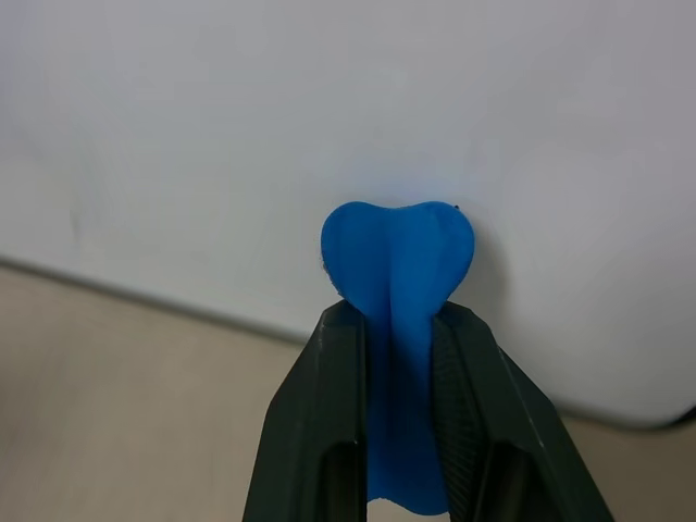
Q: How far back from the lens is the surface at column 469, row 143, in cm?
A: Roughly 10 cm.
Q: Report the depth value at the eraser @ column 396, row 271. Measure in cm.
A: Looks like 9 cm.
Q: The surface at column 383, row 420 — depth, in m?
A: Depth: 0.09 m.
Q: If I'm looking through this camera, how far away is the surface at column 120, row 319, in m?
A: I'd say 0.16 m.
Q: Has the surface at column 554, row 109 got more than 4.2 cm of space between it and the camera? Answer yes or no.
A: Yes
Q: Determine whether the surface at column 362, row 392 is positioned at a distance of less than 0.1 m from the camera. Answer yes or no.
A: Yes
